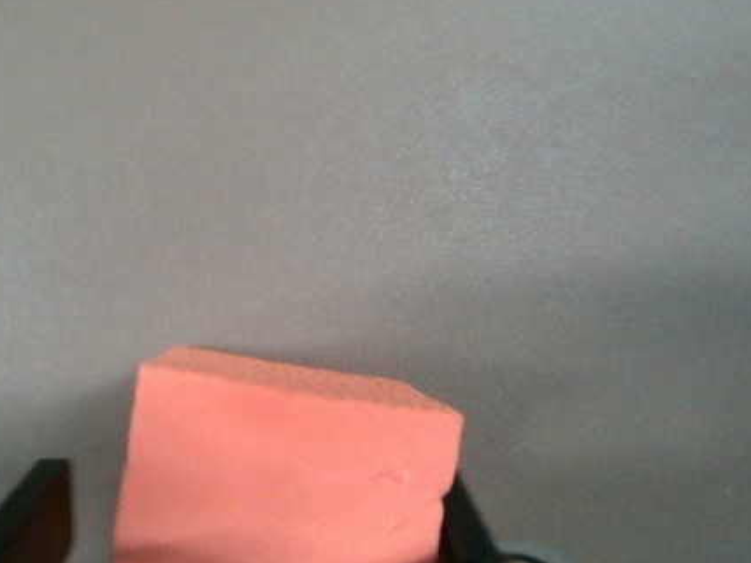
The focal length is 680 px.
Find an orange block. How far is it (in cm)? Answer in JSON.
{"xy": [278, 516], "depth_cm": 11.3}
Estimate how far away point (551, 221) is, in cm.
18.0
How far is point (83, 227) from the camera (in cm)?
17.7
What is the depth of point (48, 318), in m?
0.17
